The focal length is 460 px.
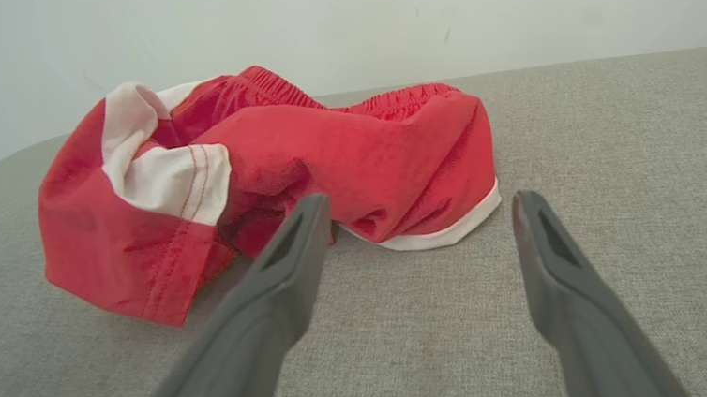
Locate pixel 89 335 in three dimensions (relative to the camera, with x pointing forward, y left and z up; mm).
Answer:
(262, 133, -70)

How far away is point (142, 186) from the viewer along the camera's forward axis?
0.217m

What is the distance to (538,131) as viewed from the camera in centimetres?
29.4

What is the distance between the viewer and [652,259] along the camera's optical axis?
0.187m

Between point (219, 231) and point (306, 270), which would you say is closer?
point (306, 270)

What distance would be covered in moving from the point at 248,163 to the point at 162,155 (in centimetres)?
3.6

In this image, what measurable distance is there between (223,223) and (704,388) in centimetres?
20.9

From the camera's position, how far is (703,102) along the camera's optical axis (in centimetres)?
27.1

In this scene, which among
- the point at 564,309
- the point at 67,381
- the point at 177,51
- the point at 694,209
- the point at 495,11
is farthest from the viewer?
the point at 177,51

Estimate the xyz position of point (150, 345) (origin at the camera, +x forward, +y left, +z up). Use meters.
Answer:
(0.241, 0.096, -0.071)

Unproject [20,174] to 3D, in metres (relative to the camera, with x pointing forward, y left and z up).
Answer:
(0.482, 0.306, 0.023)

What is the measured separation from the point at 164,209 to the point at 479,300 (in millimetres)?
142

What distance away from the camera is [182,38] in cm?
71.1

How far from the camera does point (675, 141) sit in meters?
0.244

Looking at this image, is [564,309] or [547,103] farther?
[547,103]

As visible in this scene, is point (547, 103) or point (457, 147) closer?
point (457, 147)

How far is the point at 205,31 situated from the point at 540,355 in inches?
26.06

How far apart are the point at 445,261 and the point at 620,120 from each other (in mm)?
165

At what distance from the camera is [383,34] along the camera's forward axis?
615mm

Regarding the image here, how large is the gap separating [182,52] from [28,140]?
1.280ft

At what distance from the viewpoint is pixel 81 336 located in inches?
10.34

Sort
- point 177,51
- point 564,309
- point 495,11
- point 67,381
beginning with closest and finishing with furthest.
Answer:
point 564,309 → point 67,381 → point 495,11 → point 177,51

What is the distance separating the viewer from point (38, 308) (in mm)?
293
